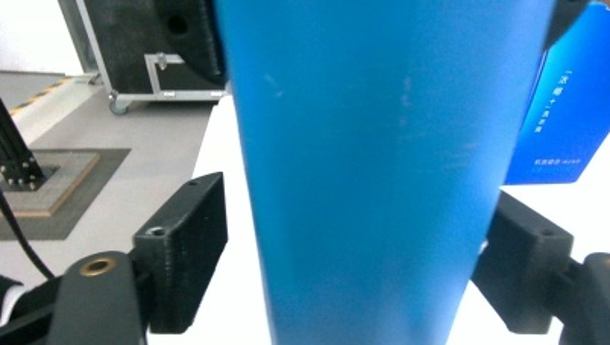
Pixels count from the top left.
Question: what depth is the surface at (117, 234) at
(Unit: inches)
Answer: 45.0 inches

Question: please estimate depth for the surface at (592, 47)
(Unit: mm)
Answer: 247 millimetres

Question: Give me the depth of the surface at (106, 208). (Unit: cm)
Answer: 125.9 centimetres

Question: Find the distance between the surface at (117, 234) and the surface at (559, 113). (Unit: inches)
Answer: 49.5 inches

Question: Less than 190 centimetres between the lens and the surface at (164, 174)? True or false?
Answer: true

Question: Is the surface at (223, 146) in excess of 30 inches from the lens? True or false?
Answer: false

